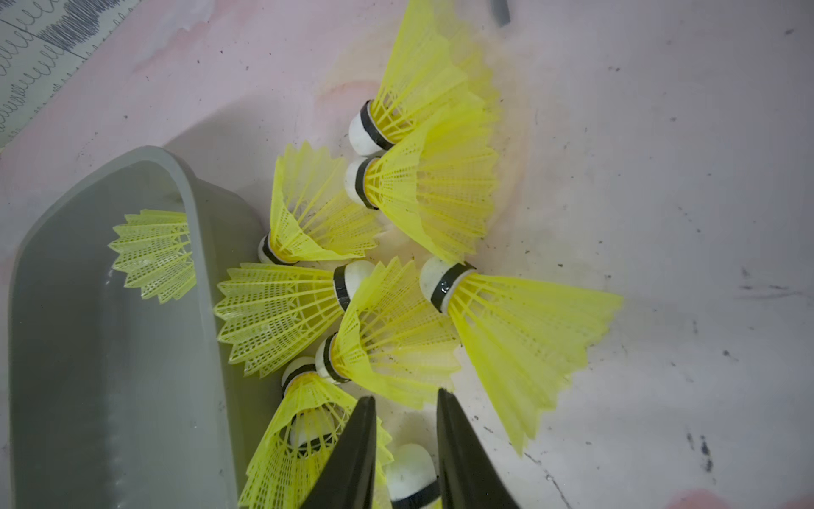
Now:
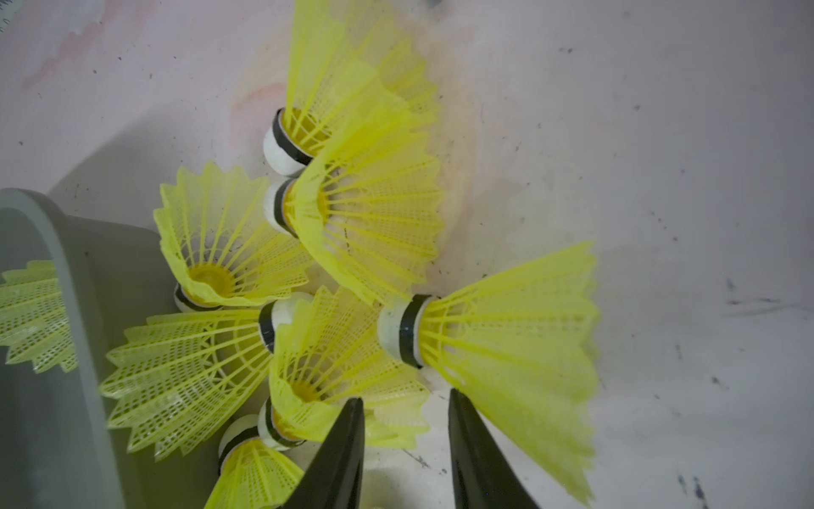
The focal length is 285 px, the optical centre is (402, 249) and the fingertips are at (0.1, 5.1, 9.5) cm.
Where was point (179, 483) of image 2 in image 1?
[251, 399]
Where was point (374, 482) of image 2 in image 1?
[412, 423]
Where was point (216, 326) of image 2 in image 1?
[299, 278]
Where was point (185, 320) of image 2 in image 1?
[273, 269]
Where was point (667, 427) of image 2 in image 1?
[680, 391]
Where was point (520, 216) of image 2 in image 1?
[563, 204]
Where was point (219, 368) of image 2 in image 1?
[300, 311]
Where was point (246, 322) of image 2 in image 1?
[322, 278]
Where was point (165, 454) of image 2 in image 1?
[250, 373]
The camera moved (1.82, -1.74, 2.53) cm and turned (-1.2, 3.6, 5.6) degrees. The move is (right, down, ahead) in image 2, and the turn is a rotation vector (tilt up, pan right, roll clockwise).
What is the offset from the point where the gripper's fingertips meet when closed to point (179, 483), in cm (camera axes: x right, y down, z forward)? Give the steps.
Match in image 1: (251, 399)
Lens distortion: small
Without the rotation = (251, 399) rotated by (1.2, -3.6, -5.6) degrees = (245, 412)
Shift in y = 412 − 483 = -71 px
Pixels from centre = 412 − 249 = 163 px
Depth = (focal length × move down − pixels from centre × move ahead) / shift = (285 × (-1.74) − 163 × 2.53) / (-71) = (-495.9 − 412.39) / (-71) = -908.29 / (-71) = 12.8 cm
Right of the camera ≈ -10.1 cm
Down from the camera ≈ 9.9 cm
Offset = (right, down, depth) − fingertips = (-10.1, 9.9, 12.8) − (0.1, 5.1, 9.5) = (-10.2, 4.8, 3.3) cm
Between the fingers? no
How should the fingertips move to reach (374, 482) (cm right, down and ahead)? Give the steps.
Match in image 1: (412, 423)
Lens distortion: small
Without the rotation = (412, 423) rotated by (1.2, -3.6, -5.6) degrees = (411, 414)
Shift in y = 414 − 482 = -68 px
Pixels from centre = 414 − 249 = 165 px
Depth = (focal length × move down − pixels from centre × move ahead) / shift = (285 × (-1.74) − 165 × 2.53) / (-68) = (-495.9 − 417.45) / (-68) = -913.35 / (-68) = 13.4 cm
Right of the camera ≈ -1.3 cm
Down from the camera ≈ 10.2 cm
Offset = (right, down, depth) − fingertips = (-1.3, 10.2, 13.4) − (0.1, 5.1, 9.5) = (-1.4, 5.1, 3.9) cm
Between the fingers? no
